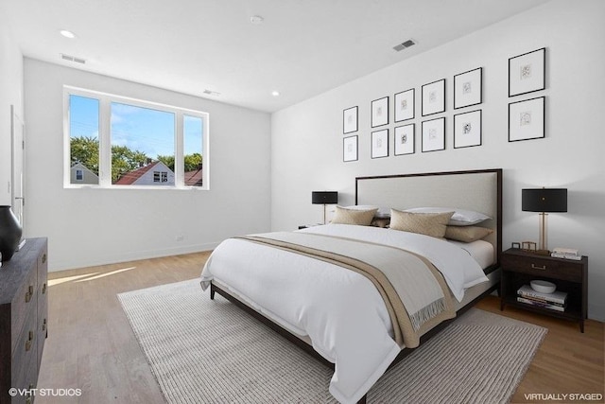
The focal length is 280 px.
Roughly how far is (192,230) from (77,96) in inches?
105

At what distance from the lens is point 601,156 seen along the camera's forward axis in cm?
241

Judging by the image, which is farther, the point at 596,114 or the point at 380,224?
the point at 380,224

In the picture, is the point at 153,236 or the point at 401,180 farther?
the point at 153,236

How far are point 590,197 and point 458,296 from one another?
1575 mm

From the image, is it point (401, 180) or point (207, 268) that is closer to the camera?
point (207, 268)

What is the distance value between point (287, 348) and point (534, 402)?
1.44 meters

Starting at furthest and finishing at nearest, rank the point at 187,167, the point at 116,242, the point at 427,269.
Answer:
the point at 187,167
the point at 116,242
the point at 427,269

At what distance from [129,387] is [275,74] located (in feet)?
12.9

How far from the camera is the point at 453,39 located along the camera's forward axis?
3.27 metres

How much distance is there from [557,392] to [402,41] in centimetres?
340

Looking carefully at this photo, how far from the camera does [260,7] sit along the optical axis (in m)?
2.69

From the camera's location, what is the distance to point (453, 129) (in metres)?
3.34

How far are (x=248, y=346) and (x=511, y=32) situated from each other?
151 inches

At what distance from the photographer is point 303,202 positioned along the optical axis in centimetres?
544

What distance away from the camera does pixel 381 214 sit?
3695mm

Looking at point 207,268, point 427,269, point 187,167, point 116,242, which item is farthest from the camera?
point 187,167

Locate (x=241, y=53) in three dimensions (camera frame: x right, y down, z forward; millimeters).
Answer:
(-768, -1870, 3561)

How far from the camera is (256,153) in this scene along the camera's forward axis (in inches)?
238

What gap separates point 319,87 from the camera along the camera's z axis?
4723mm

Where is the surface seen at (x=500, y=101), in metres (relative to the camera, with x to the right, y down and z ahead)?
(2.07, -1.05, 2.96)

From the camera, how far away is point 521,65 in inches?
111

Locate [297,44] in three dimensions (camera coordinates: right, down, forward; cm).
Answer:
(-6, -187, 337)
